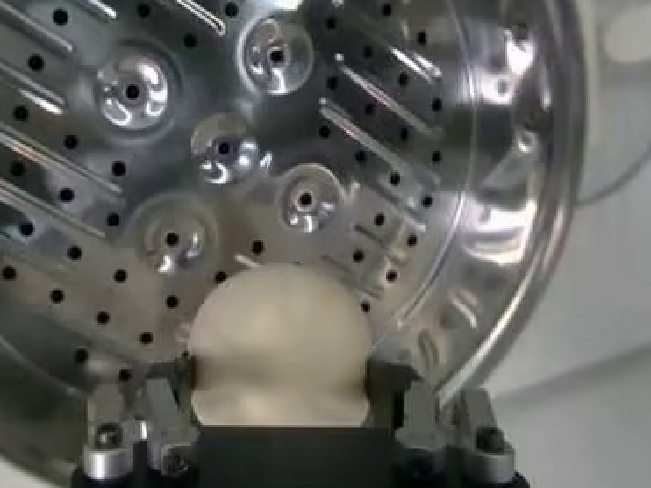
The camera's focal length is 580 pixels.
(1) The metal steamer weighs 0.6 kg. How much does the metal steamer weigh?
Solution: The metal steamer weighs 0.6 kg.
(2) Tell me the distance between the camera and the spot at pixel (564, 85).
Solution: 267 mm
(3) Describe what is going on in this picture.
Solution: A smooth, off-white, bun-like object sits between the gripper's fingers at the bottom of the view. Behind it is a shiny round metal steamer with many small holes, raised dimples and ridges. A pale surface shows on the right.
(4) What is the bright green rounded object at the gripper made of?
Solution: It's off-white, not green; it looks like a bun.
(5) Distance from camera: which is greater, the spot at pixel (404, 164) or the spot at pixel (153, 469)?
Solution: the spot at pixel (404, 164)
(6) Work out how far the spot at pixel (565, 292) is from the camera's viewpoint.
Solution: 596 mm
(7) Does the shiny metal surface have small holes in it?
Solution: Yes, many of them.
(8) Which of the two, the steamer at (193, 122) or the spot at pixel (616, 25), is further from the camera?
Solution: the spot at pixel (616, 25)
